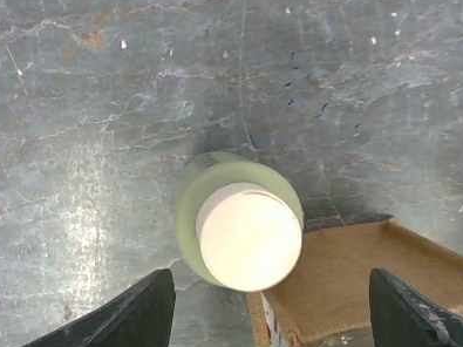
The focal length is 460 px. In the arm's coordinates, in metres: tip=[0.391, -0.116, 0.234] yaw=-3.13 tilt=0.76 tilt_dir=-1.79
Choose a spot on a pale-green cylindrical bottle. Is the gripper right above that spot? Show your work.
Pale-green cylindrical bottle: at (239, 212)
Spot straight below the gripper: (242, 242)
Offset right in the image ≈ -0.001 m
Offset up in the image ≈ 0.014 m
Image right, in the arm's axes = (cos(yaw), sin(yaw)) = (cos(-3.13), sin(-3.13)) = (-1.000, -0.012)
Image up, in the arm's axes = (-sin(yaw), cos(yaw)) = (0.012, -1.000)
Move = offset right · image right + offset up · image up = -0.001 · (-1.000, -0.012) + 0.014 · (0.012, -1.000) = (0.001, -0.014) m
New position = tip + move = (0.391, -0.116) + (0.001, -0.014) = (0.392, -0.130) m
Distance to move = √(0.001² + (-0.014)²) = 0.014 m
Lined up (within 0.02 m)? 0.014 < 0.02, so yes
